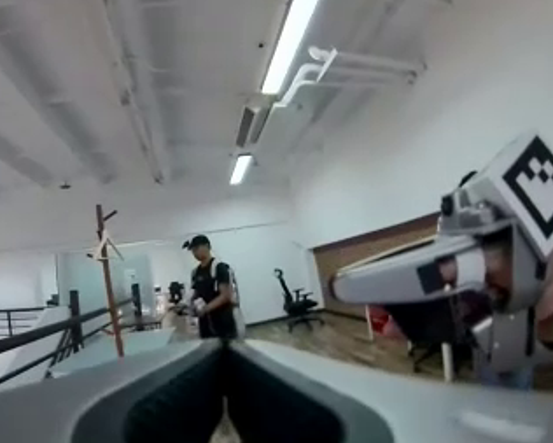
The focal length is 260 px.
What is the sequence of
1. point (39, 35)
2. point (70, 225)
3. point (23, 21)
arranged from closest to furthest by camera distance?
point (23, 21)
point (39, 35)
point (70, 225)

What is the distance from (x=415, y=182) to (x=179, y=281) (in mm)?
4553

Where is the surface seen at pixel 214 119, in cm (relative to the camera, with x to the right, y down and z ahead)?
(-89.5, -153.3, 371.1)

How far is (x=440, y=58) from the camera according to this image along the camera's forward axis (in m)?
2.209

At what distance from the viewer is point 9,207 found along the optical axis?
156.71 inches

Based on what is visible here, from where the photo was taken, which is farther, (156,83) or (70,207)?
(70,207)

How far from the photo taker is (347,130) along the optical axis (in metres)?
3.874

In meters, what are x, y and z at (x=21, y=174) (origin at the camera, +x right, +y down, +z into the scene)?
(-4.612, -0.852, 3.411)

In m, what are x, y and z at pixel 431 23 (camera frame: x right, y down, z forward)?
(1.626, -1.899, 2.139)

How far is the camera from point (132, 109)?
2.763 m

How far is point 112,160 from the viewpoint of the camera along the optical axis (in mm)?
4343

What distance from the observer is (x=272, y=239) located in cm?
572.1

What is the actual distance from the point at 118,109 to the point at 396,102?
3584 millimetres

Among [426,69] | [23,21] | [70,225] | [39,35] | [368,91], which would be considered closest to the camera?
[23,21]

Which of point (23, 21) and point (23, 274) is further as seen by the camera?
point (23, 274)

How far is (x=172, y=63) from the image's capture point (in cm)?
245.8

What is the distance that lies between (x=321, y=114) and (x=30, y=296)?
6.647 m

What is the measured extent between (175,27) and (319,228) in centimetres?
407.0

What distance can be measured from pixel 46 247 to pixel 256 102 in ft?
17.137

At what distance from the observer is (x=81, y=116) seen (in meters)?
2.914

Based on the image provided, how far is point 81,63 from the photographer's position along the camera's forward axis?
2075 mm

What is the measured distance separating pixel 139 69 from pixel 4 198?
5.016m
